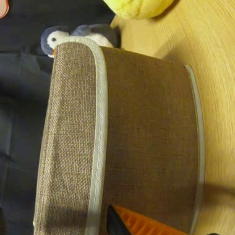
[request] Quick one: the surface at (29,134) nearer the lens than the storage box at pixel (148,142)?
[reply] no
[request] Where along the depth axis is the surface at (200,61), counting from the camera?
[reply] 9.2 inches
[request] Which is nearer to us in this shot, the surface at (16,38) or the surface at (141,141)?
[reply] the surface at (141,141)
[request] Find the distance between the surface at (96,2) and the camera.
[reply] 23.4 inches
